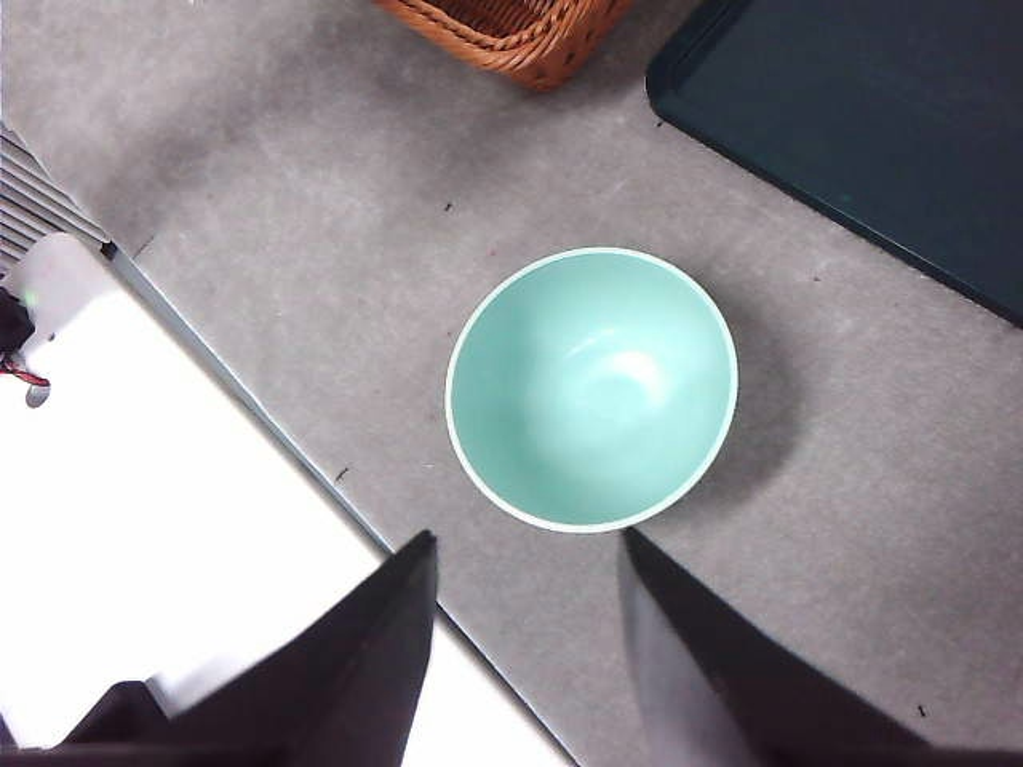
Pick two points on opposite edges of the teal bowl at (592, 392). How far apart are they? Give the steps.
Physical size ≈ 11.5 cm
Edges: (446, 389), (736, 389)
Apparent size = 736 - 446 = 290 px
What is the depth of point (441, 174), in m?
0.411
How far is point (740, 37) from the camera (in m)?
0.377
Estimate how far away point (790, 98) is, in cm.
35.8
